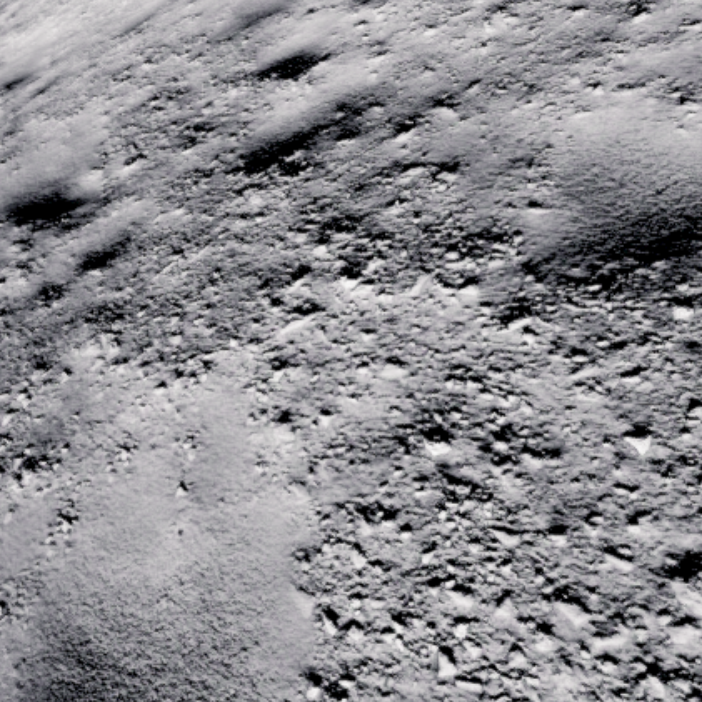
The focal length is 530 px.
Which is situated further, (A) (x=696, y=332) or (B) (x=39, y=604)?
(B) (x=39, y=604)

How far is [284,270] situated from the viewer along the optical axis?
2.67m

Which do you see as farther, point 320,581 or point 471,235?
point 471,235

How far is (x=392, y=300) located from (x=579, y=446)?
928mm

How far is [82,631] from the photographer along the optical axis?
6.63ft

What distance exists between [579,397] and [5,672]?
2349mm

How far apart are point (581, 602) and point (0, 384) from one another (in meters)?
3.08

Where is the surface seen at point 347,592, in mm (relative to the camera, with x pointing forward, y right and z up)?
(1811, -20, -779)

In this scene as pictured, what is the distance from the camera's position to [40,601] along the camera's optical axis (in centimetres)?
214

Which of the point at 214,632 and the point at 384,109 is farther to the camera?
the point at 384,109

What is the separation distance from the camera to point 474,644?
1642 millimetres

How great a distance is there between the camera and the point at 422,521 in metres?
1.85

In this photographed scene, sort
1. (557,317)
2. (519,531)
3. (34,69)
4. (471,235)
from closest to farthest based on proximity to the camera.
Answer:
(519,531)
(557,317)
(471,235)
(34,69)

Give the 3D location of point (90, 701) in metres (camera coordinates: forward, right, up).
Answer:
(1.88, -0.91, -1.21)

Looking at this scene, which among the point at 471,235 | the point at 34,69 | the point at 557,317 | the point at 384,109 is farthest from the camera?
the point at 34,69

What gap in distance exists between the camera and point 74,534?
2.25m

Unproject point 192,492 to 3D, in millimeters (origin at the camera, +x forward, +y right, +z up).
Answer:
(2176, -652, -569)

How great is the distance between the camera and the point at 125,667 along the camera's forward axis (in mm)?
1906

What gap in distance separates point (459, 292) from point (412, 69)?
1856mm

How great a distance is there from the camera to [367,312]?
2361 mm

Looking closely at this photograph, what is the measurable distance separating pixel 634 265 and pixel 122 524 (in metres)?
2.26

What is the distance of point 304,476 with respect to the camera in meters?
2.06

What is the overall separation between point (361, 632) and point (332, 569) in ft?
0.68
